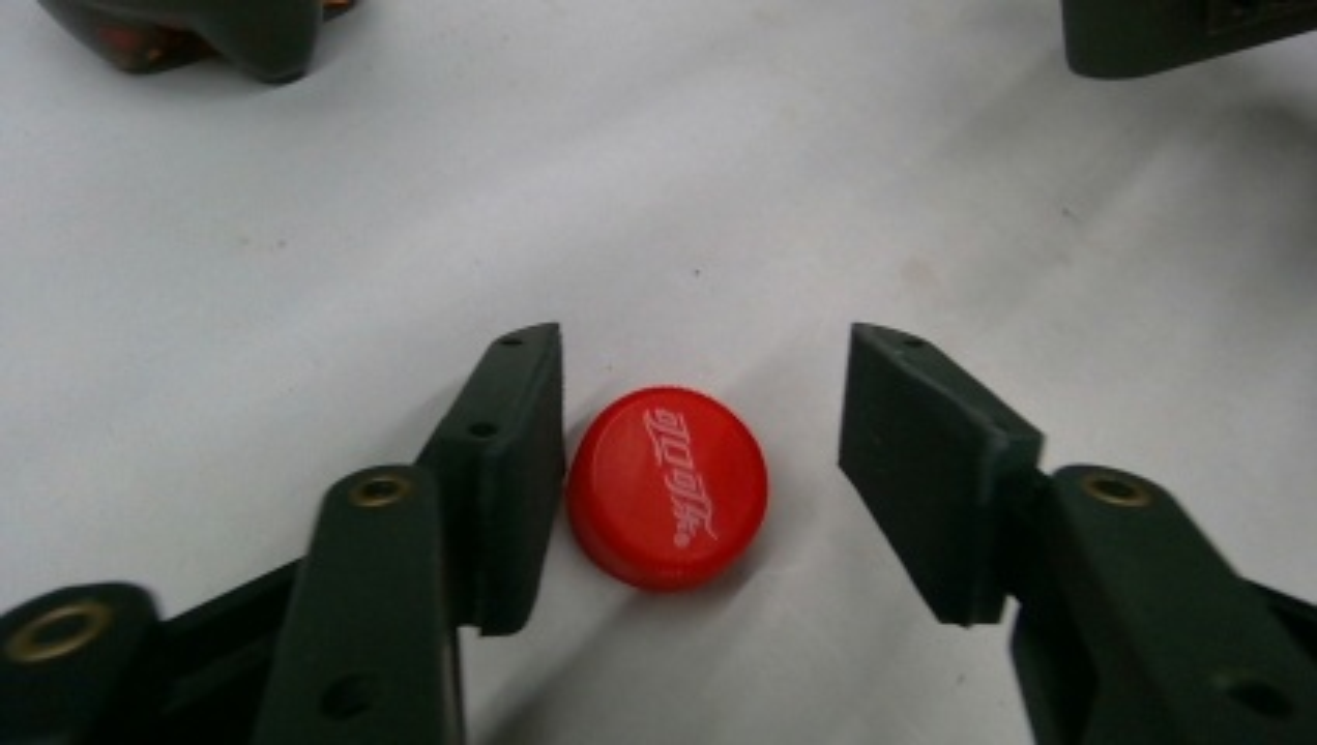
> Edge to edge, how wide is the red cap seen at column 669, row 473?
0.026 m
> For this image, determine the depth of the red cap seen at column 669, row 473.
0.092 m
